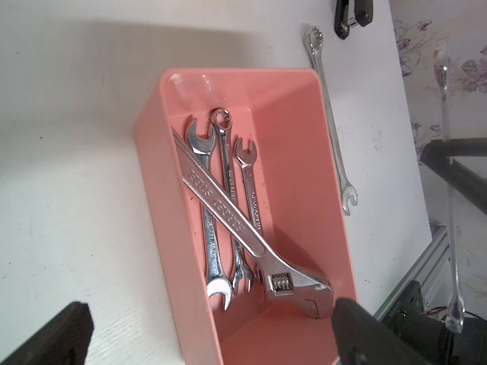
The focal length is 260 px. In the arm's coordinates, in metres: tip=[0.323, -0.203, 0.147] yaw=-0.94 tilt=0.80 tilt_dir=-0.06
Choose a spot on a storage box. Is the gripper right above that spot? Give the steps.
Storage box: pixel (257, 350)
Where the gripper would land: (123, 251)
Gap right in the picture ≈ 0.117 m
Gap up in the picture ≈ -0.091 m
Picture right, in the arm's axes = (cos(yaw), sin(yaw)) = (cos(-0.94), sin(-0.94)) = (0.590, -0.808)
Picture up, in the arm's axes = (-sin(yaw), cos(yaw)) = (0.808, 0.590)
Move = gap right × picture right + gap up × picture up = 0.117 × (0.590, -0.808) + (-0.091) × (0.808, 0.590) = (-0.004, -0.148) m
Goal = tip + move = (0.323, -0.203) + (-0.004, -0.148) = (0.319, -0.351) m
Distance to move = √((-0.004)² + (-0.148)²) = 0.148 m
Lined up (within 0.02 m)? 0.148 ≥ 0.02, so no
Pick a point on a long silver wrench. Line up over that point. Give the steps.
Long silver wrench: pixel (298, 285)
Where the gripper would land: (123, 251)
Gap right in the picture ≈ 0.156 m
Gap up in the picture ≈ -0.039 m
Picture right, in the arm's axes = (cos(yaw), sin(yaw)) = (cos(-0.94), sin(-0.94)) = (0.590, -0.808)
Picture up, in the arm's axes = (-sin(yaw), cos(yaw)) = (0.808, 0.590)
Move = gap right × picture right + gap up × picture up = 0.156 × (0.590, -0.808) + (-0.039) × (0.808, 0.590) = (0.061, -0.149) m
Goal = tip + move = (0.323, -0.203) + (0.061, -0.149) = (0.384, -0.352) m
Distance to move = √(0.061² + (-0.149)²) = 0.161 m
Lined up already (within 0.02 m)? 0.161 ≥ 0.02, so no
